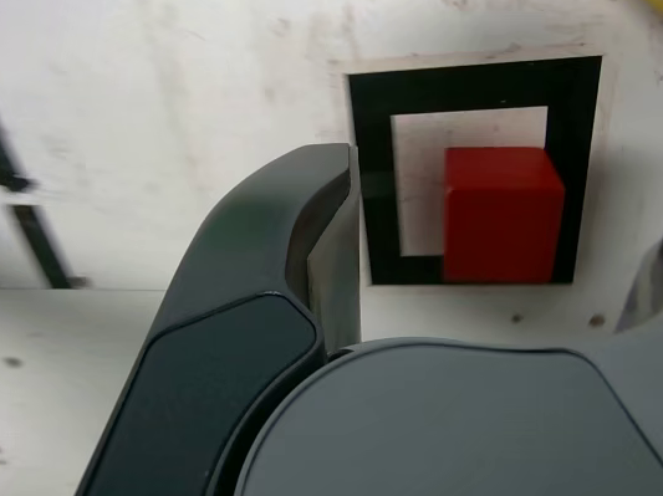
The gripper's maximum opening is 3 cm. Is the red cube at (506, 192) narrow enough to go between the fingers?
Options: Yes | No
No
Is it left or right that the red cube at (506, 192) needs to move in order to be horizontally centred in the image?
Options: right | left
left
